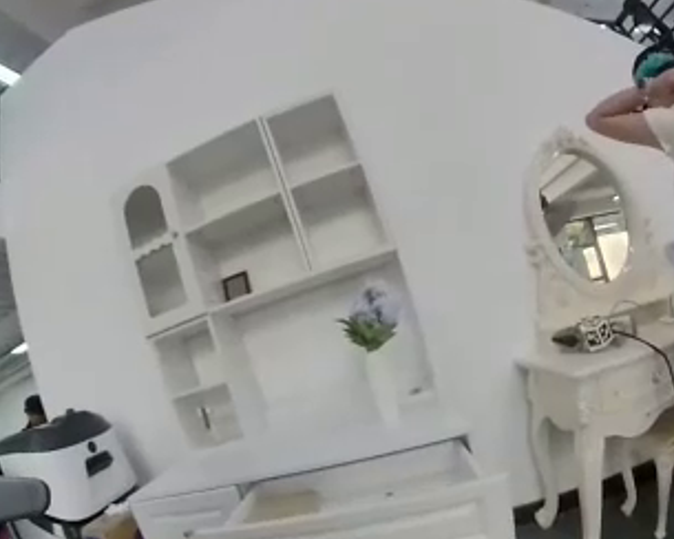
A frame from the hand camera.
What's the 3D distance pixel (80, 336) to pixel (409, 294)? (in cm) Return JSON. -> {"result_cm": 161.5}
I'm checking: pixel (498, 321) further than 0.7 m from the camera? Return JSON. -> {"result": true}
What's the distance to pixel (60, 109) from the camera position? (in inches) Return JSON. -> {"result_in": 66.7}
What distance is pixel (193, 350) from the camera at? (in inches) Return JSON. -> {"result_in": 54.0}
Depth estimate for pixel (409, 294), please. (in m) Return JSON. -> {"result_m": 1.120}
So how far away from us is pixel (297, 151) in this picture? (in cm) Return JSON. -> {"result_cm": 146.7}
